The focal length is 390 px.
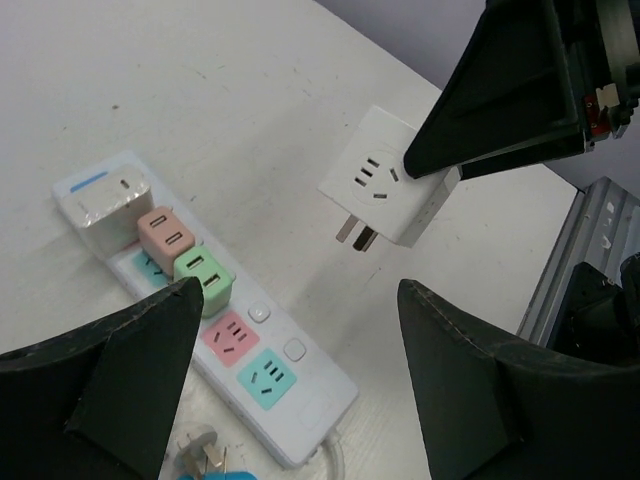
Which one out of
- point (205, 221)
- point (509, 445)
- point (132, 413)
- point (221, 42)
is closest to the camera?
point (509, 445)

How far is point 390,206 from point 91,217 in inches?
7.73

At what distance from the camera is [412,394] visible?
35.0cm

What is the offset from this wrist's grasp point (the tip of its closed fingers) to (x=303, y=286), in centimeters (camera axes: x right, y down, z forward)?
(-0.3, 2.4, 22.5)

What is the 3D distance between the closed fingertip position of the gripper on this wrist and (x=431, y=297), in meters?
0.05

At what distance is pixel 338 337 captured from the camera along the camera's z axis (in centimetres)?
35.8

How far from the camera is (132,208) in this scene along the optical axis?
28.0cm

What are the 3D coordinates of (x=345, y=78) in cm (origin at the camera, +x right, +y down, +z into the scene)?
(4.6, -23.2, 54.9)

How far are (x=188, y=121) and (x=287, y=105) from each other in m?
0.13

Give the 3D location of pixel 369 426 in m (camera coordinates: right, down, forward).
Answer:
(0.048, 0.153, 0.327)

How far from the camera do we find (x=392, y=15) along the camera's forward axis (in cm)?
61.2

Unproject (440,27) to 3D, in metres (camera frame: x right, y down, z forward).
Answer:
(0.191, -0.323, 0.582)

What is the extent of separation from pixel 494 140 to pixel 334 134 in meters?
0.33

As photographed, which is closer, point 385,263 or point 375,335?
point 375,335

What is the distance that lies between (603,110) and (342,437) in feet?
0.92

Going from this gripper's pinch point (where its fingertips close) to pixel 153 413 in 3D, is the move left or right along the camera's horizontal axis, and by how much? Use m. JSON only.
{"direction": "left", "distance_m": 0.038}

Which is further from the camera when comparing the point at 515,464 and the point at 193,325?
the point at 193,325

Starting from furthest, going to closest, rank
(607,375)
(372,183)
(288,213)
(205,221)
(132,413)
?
(288,213) → (205,221) → (372,183) → (132,413) → (607,375)

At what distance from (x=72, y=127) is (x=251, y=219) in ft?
0.67

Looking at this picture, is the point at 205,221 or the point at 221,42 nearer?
the point at 205,221

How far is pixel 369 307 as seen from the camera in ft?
1.25

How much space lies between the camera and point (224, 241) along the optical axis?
0.38 meters

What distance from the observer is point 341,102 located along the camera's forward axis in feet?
1.71

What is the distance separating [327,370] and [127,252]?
7.28 inches

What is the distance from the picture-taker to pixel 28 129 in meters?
0.38

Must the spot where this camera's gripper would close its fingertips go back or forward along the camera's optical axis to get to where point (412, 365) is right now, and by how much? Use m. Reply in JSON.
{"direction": "back", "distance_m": 0.020}

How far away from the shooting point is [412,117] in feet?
1.79
